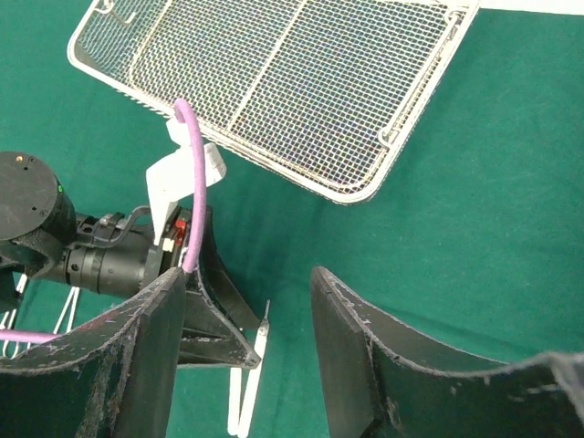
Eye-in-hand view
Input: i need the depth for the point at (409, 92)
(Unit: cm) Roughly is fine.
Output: 32 cm
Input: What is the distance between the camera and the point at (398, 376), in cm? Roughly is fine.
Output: 6 cm
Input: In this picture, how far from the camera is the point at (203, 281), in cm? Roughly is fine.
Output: 28 cm
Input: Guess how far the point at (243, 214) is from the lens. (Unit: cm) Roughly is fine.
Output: 39 cm
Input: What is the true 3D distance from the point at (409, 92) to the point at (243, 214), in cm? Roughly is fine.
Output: 19 cm
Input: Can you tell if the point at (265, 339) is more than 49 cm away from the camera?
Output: no
